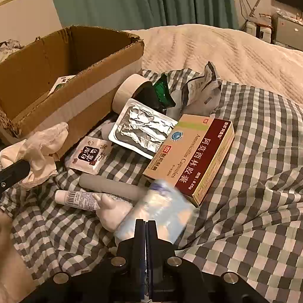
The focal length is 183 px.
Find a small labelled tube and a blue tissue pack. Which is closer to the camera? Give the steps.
Small labelled tube: at (75, 200), depth ≈ 22.7 cm
Blue tissue pack: at (161, 210), depth ≈ 16.5 cm
Compare the depths: 16.5 < 22.7
Answer: blue tissue pack
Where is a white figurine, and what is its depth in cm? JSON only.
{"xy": [112, 212], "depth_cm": 18.5}
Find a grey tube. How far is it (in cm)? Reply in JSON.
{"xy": [108, 186], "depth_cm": 24.0}
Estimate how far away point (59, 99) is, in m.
0.194
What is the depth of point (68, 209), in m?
0.244
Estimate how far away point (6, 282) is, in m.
0.184
